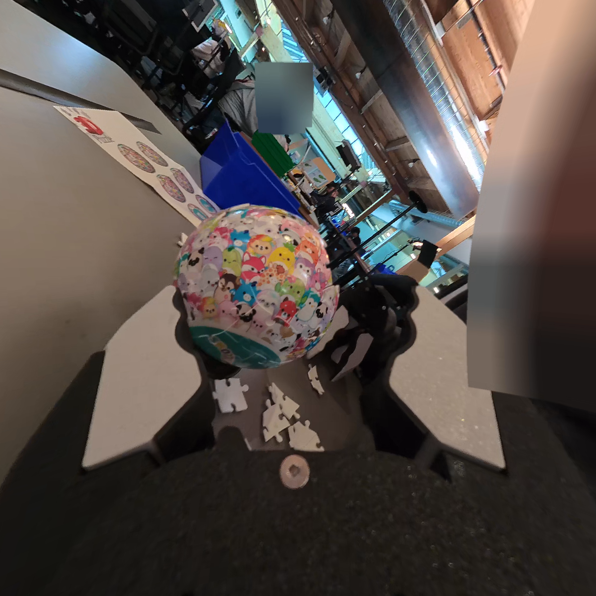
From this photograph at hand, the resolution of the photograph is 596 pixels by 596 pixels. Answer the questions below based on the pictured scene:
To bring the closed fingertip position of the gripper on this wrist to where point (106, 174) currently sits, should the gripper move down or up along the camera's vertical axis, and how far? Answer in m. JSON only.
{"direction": "up", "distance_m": 0.116}

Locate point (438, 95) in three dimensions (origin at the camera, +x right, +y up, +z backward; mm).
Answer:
(1702, 2451, -3030)

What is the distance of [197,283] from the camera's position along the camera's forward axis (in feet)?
0.49

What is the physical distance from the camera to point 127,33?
2.03 m

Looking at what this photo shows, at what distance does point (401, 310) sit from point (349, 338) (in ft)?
0.31

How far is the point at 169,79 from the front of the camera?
3.44m

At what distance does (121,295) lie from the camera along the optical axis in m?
0.18

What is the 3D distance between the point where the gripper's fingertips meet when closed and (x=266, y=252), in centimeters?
2.5

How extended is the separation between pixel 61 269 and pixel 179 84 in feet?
15.58

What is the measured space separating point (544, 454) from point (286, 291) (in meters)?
0.12

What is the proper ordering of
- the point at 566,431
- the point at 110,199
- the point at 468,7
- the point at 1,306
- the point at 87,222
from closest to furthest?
the point at 1,306, the point at 87,222, the point at 110,199, the point at 566,431, the point at 468,7

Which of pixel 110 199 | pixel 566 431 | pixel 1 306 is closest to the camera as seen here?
pixel 1 306

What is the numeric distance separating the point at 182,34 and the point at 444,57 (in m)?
2.81

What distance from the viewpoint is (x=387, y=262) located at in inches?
192.56

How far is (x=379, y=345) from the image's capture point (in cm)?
46.3

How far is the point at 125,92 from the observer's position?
1.483 ft

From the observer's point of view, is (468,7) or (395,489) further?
(468,7)

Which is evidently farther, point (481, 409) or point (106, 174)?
point (106, 174)

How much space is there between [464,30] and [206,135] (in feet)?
11.33

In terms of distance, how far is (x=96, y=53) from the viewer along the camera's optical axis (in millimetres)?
454

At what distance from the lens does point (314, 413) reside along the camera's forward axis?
0.29 m

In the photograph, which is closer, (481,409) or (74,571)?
(74,571)

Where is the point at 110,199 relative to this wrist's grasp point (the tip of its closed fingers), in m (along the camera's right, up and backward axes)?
(-0.177, 0.084, -0.095)

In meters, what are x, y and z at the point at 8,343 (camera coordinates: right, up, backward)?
(-0.134, -0.021, -0.116)

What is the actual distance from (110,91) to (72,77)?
0.09m

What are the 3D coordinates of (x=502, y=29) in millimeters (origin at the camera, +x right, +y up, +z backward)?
(2216, 2909, -2710)

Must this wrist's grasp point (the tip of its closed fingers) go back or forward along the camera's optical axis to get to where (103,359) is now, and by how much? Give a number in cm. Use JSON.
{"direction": "back", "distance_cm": 6.5}
